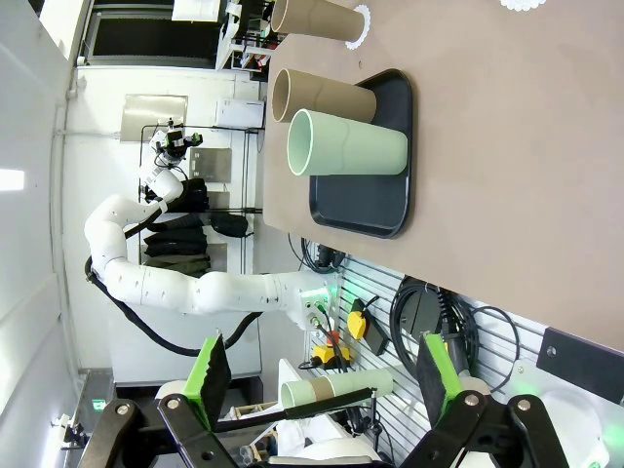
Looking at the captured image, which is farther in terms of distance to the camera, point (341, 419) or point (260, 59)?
point (260, 59)

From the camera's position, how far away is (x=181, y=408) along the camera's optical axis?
0.307ft

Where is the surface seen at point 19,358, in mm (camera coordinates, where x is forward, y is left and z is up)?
(2059, 2393, -940)

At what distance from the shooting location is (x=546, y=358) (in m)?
0.40

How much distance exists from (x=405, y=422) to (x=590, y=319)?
1.896 ft

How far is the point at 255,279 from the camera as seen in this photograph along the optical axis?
97.1 centimetres

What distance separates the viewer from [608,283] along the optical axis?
0.23 meters

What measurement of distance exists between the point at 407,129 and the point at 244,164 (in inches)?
157.63

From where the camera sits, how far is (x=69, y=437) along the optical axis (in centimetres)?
42.4

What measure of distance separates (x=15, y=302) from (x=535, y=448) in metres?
3.36

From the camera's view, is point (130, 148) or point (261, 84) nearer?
point (130, 148)

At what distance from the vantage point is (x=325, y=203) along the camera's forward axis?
0.74m

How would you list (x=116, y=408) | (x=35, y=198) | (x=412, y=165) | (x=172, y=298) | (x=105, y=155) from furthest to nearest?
(x=105, y=155)
(x=35, y=198)
(x=172, y=298)
(x=412, y=165)
(x=116, y=408)

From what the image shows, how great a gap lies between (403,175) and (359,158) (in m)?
0.09

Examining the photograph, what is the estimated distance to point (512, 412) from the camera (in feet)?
0.27

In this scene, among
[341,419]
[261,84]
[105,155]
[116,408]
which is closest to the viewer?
[116,408]

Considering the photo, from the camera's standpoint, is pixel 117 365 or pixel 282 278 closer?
pixel 282 278

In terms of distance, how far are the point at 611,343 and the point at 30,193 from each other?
3.84 meters

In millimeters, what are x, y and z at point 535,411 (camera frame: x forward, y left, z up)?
(80, -65, -49)

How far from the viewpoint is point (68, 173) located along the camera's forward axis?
344.5 cm

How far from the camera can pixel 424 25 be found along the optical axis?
42.9 centimetres

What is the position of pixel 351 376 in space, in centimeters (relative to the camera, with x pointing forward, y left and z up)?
(73.6, -8.4, -29.2)

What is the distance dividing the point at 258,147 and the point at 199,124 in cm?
80.4
